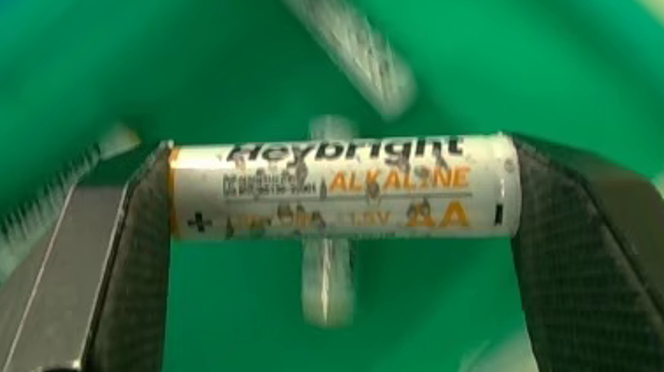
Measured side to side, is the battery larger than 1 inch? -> no
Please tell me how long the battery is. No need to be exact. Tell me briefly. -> Best guess, 2 inches.
